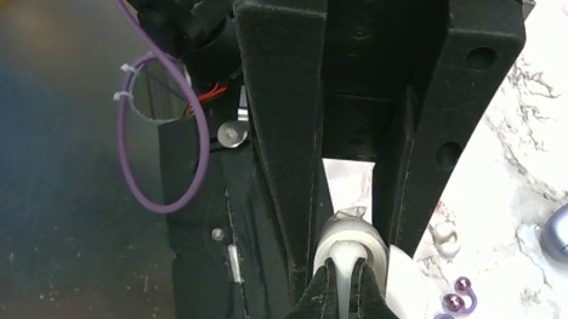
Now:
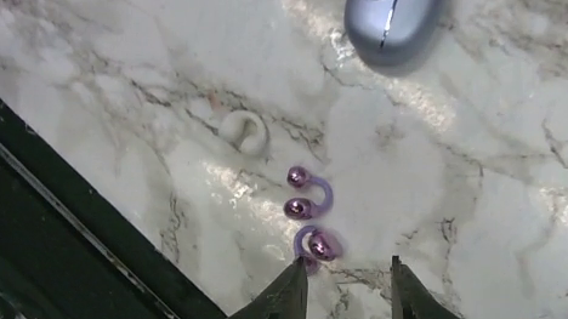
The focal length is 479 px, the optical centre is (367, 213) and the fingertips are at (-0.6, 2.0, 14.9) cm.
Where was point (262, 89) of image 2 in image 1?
[472, 222]
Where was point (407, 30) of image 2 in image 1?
out of view
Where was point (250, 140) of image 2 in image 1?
[448, 245]
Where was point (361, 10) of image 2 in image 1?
[562, 222]
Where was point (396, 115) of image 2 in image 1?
[541, 289]
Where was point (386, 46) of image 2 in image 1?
[564, 251]
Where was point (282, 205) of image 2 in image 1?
[443, 293]
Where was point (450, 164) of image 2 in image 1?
out of view
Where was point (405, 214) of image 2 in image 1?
out of view
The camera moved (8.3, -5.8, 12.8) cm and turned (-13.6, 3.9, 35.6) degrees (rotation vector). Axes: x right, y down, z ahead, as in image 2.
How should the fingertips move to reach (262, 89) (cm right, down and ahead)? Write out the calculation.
Same point in image 1: (472, 222)
Lens distortion: small
Without the rotation = (472, 222) rotated by (13.6, -3.9, -35.6) degrees = (394, 59)
Disparity in x = 394 - 262 = 132 px
Pixels from centre = 394 - 367 = 27 px
Depth = (focal length * move right - pixels from centre * move ahead) / disparity = (479 * 8.3 - 27 * 12.8) / 132 = (3975.7 - 345.6) / 132 = 3630.1 / 132 = 27.5 cm
Right of the camera = (x - centre x) * depth / focal length = (262 - 367) * 27.5 / 479 = -6.0 cm
Down from the camera = (y - centre y) * depth / focal length = (89 - 213) * 27.5 / 479 = -7.1 cm
Offset = (right, down, depth) - fingertips = (-6.0, -7.1, 27.5) - (-0.6, 2.0, 14.9) = (-5.4, -9.1, 12.6) cm
Between the fingers? no
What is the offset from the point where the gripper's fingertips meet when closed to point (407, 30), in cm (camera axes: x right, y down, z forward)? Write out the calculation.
Same point in image 1: out of view, so can't triangulate
Depth by eye ≈ 23.5 cm
Right of the camera = (x - centre x) * depth / focal length = (407 - 367) * 23.5 / 479 = 2.0 cm
Down from the camera = (y - centre y) * depth / focal length = (30 - 213) * 23.5 / 479 = -9.0 cm
Offset = (right, down, depth) - fingertips = (2.0, -9.0, 23.5) - (-0.6, 2.0, 14.9) = (2.6, -11.0, 8.6) cm
Between the fingers? no
